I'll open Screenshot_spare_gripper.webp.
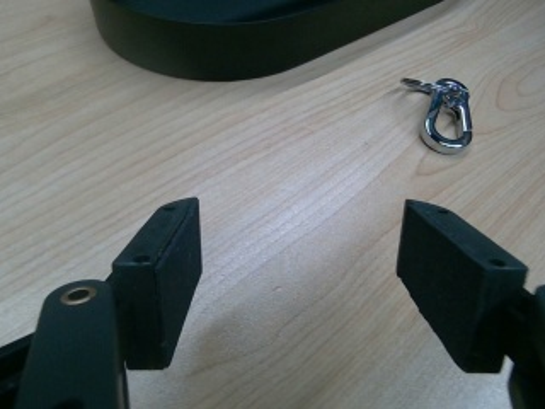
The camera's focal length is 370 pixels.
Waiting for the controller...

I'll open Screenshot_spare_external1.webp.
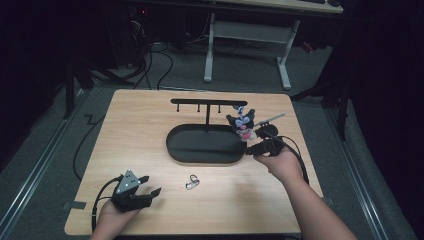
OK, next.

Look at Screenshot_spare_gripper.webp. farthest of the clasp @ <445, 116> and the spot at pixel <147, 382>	clasp @ <445, 116>
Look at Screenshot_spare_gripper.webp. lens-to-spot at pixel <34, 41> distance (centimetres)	21
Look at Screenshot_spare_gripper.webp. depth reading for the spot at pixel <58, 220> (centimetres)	14
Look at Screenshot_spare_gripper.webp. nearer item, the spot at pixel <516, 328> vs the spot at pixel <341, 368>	spot at pixel <516, 328>
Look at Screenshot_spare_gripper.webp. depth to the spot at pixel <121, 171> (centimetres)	15
